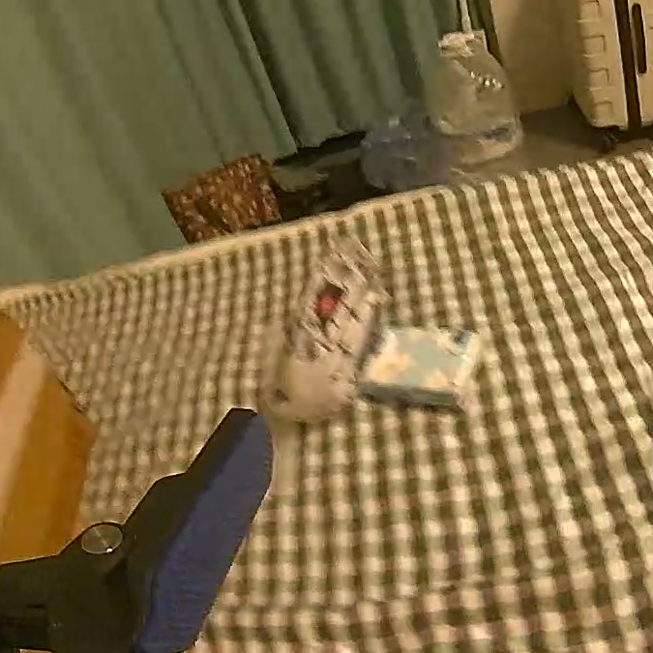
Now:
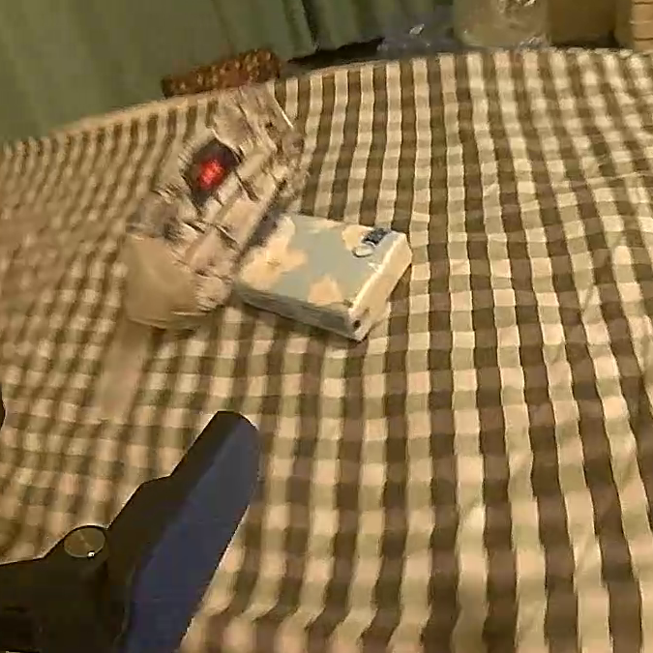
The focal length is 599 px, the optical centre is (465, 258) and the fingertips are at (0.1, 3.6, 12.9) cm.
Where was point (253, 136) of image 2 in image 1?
[351, 274]
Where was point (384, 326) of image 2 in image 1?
[475, 397]
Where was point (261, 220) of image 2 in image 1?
[369, 335]
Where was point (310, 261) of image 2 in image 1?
[417, 360]
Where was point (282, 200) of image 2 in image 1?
[379, 318]
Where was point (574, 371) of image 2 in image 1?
[605, 405]
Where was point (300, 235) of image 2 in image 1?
[403, 343]
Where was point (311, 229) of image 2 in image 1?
[409, 337]
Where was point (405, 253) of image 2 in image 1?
[480, 345]
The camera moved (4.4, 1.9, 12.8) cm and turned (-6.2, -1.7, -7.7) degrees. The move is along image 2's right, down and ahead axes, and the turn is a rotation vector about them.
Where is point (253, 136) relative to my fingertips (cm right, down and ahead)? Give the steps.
Same point in image 1: (351, 274)
Lens distortion: too large to triangulate
Estimated depth: about 29.4 cm
Right of the camera: about -11.1 cm
Down from the camera: about -6.3 cm
From the fingertips = (right, down, depth) - fingertips = (-11.1, -6.3, 29.4) - (0.1, 3.6, 12.9) = (-11.2, -9.9, 16.5) cm
Between the fingers? no
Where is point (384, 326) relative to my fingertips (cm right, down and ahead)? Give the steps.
Same point in image 1: (475, 397)
Lens distortion: small
Corrected for the turn = (475, 397) rotated by (6.2, 1.7, 7.7) degrees = (478, 332)
Parallax in x = 478 - 384 = 94 px
Pixels from centre = 478 - 465 = 13 px
Depth = (focal length * move right - pixels from centre * move ahead) / parallax = (599 * 4.4 - 13 * 12.8) / 94 = (2635.6 - 166.4) / 94 = 2469.2 / 94 = 26.3 cm
Right of the camera = (x - centre x) * depth / focal length = (384 - 465) * 26.3 / 599 = -3.6 cm
Down from the camera = (y - centre y) * depth / focal length = (326 - 258) * 26.3 / 599 = 3.0 cm
From the fingertips = (right, down, depth) - fingertips = (-3.6, 3.0, 26.3) - (0.1, 3.6, 12.9) = (-3.7, -0.6, 13.4) cm
Between the fingers? no
